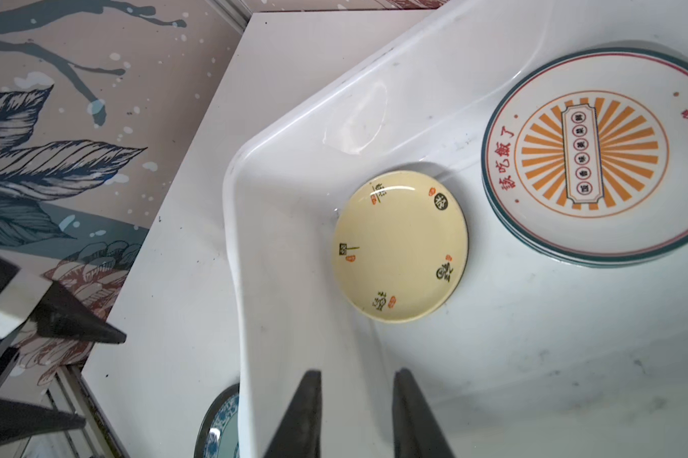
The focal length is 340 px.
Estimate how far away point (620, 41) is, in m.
0.307
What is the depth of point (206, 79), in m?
0.718
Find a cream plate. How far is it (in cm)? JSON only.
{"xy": [616, 138], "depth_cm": 29.1}
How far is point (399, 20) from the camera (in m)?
0.488
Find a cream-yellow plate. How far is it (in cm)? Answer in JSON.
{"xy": [400, 232], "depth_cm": 37.8}
